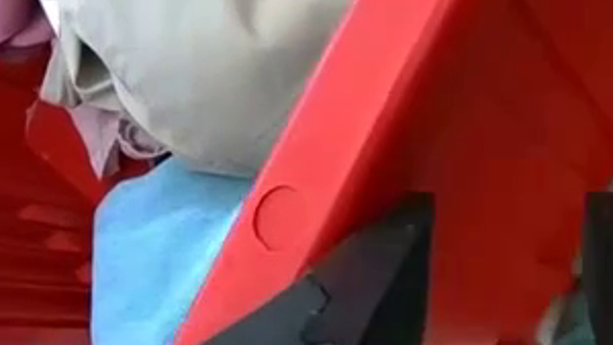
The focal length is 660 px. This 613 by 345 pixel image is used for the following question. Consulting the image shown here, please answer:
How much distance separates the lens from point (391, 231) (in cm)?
8.8

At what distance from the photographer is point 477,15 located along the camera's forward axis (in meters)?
0.099

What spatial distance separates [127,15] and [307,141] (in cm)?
16.6

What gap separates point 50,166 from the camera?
464mm

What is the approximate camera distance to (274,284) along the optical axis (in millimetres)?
99

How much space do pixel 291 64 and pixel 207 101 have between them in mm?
34

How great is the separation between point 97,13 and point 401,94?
0.183m

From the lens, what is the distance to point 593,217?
0.092m

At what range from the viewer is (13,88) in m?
0.483

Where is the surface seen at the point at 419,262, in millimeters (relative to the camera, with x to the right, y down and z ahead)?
(16, 12, 90)

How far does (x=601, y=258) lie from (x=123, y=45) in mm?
201

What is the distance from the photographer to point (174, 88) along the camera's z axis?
0.820ft

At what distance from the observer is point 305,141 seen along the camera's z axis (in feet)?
0.334

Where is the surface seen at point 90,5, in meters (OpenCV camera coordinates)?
(-0.076, -0.061, 0.249)

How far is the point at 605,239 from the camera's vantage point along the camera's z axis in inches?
3.40

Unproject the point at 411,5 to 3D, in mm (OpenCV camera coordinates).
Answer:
(16, -25, 96)

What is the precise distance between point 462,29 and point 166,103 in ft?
0.565
